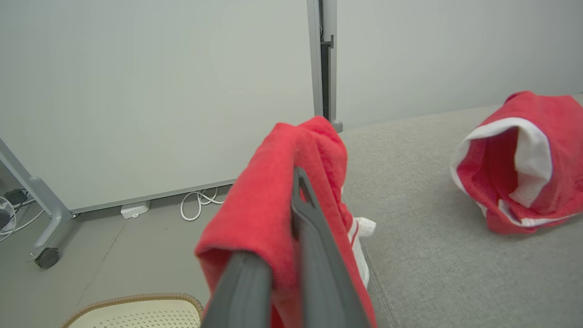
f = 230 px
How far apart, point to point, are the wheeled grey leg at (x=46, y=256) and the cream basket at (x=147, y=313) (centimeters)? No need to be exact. 55 cm
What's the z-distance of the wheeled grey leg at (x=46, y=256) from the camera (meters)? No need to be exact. 0.67 m
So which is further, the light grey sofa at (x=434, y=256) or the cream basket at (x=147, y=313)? the cream basket
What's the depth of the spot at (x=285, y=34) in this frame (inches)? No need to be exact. 24 in
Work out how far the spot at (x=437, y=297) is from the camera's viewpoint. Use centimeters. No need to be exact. 20 cm
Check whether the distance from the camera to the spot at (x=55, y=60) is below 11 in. no
